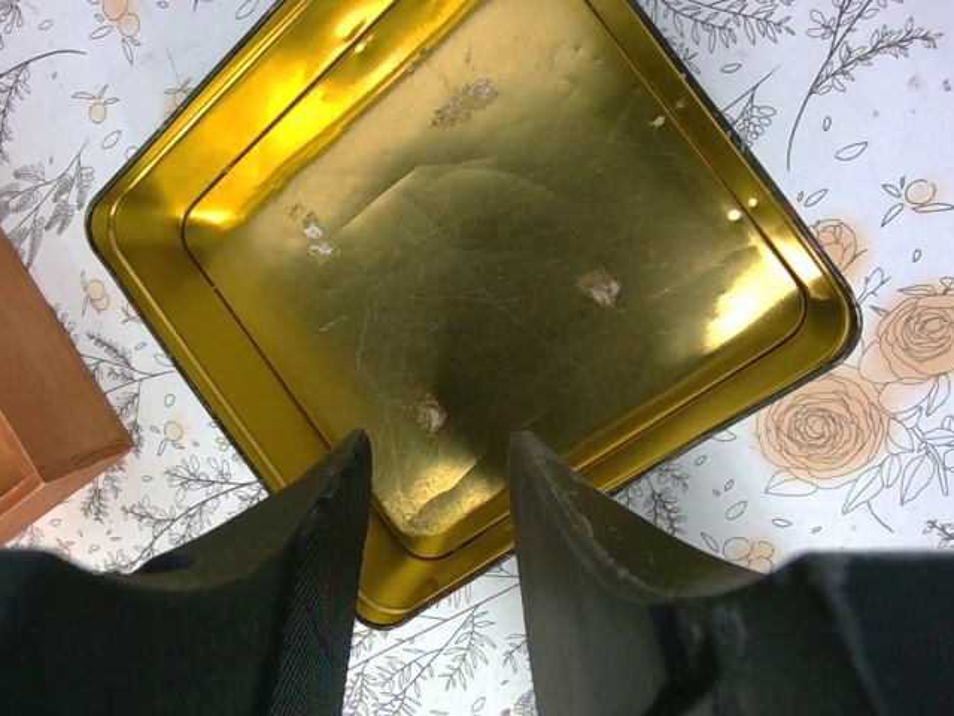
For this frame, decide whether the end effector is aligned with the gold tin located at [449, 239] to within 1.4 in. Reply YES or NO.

YES.

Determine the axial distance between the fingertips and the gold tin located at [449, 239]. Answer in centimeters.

9.8

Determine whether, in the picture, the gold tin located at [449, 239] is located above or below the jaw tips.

Above.

